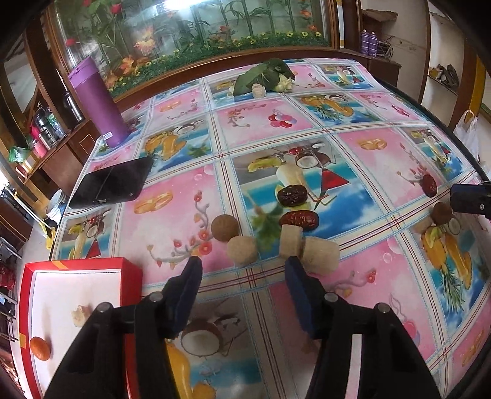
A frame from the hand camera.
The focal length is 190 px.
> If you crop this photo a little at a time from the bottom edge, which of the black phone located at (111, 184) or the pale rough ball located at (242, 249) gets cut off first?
the pale rough ball
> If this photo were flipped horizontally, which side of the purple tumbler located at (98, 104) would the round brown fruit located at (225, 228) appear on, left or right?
left
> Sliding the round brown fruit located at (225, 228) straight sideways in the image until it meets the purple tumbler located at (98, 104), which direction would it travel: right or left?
left
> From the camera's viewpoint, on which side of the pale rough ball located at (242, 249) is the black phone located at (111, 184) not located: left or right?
right
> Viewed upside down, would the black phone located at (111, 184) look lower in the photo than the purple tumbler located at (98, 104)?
no
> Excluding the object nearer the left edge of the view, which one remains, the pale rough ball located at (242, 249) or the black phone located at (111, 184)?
the pale rough ball
